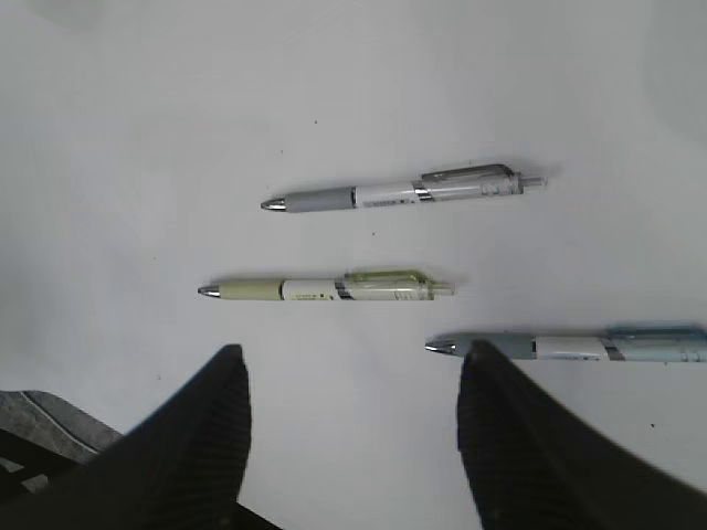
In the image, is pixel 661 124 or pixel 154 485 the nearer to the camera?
pixel 154 485

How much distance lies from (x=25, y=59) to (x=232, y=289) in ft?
0.63

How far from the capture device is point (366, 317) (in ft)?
1.00

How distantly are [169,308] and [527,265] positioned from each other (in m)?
0.21

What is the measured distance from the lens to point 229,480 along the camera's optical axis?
102mm

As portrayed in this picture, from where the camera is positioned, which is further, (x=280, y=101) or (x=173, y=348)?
(x=173, y=348)

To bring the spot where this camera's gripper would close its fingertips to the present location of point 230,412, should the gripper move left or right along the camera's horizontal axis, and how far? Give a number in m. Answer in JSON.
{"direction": "left", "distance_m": 0.022}

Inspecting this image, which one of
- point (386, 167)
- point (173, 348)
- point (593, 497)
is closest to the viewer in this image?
point (593, 497)

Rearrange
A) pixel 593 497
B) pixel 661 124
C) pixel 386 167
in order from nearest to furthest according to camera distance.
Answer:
1. pixel 593 497
2. pixel 661 124
3. pixel 386 167

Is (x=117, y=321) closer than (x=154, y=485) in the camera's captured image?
No

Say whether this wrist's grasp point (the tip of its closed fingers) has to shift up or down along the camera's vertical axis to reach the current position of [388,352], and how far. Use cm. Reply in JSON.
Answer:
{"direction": "down", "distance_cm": 3.5}

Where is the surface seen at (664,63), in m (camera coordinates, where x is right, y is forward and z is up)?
(0.137, 0.242, 0.080)

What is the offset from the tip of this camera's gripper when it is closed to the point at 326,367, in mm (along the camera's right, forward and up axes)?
(-16, 195, -46)

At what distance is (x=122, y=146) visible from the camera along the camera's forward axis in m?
0.33

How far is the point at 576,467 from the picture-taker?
0.236 ft

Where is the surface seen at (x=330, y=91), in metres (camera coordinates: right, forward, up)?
(-0.013, 0.286, 0.081)

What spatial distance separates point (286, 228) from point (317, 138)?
53 millimetres

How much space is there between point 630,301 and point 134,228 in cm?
28.1

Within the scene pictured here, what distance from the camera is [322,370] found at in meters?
0.32

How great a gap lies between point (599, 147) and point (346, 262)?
5.47 inches

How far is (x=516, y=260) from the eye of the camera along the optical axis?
0.28 meters

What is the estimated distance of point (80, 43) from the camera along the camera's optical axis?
0.32 meters

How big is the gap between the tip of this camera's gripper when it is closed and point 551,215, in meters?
0.18

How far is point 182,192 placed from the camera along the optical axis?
321mm

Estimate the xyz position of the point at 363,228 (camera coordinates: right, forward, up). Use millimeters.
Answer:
(4, 294, 9)

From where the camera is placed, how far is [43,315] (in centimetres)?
36.7

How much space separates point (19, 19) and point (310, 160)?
0.20 meters
